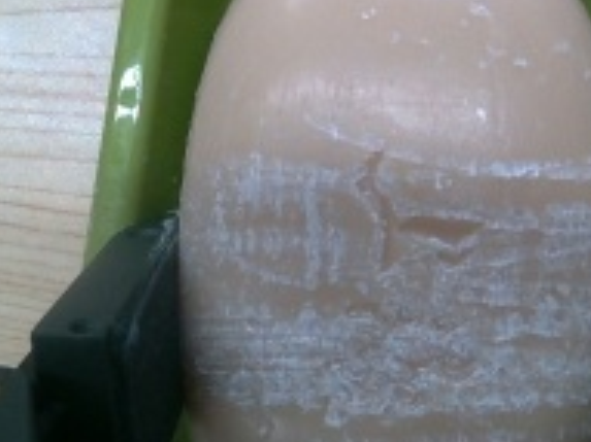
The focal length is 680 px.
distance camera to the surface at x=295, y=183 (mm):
70
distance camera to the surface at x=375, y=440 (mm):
73
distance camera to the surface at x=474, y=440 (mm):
72
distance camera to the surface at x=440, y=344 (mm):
72
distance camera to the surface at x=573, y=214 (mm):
71
